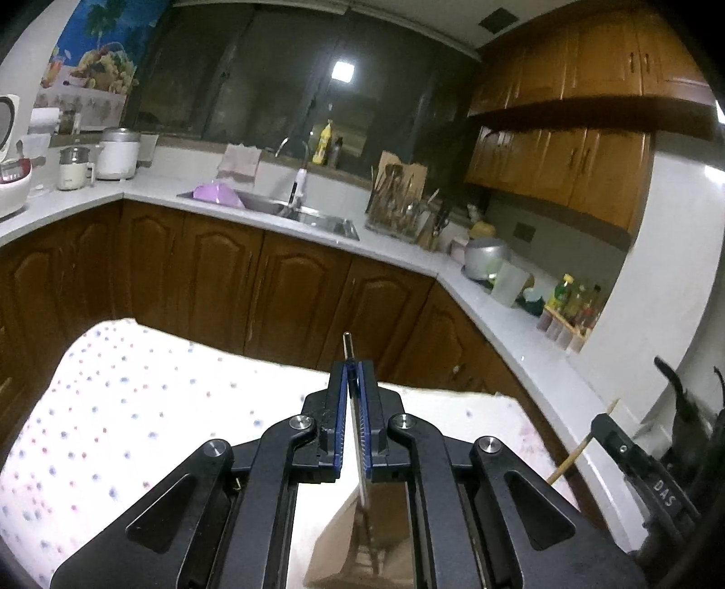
- Which one's nearer, the spot at pixel column 210, row 176 or the spot at pixel column 263, row 229?
- The spot at pixel column 263, row 229.
- What is the distance between the camera and the spot at pixel column 369, row 357 in cm?
- 129.6 centimetres.
- Is it the spot at pixel column 148, row 384 or the spot at pixel column 480, row 214 that's closer to the camera?
- The spot at pixel column 148, row 384.
- Guess how far the spot at pixel column 215, row 267 is from the lens. Report lengths in cm.
- 105.3 centimetres.
- What's the spatial distance between the spot at pixel column 148, row 384 and the spot at pixel column 480, row 214 in cm?
- 189.2 centimetres.
- how far away is the spot at pixel column 200, row 406 from the camera in this shot
Report lengths in cm.
- 29.6 centimetres.
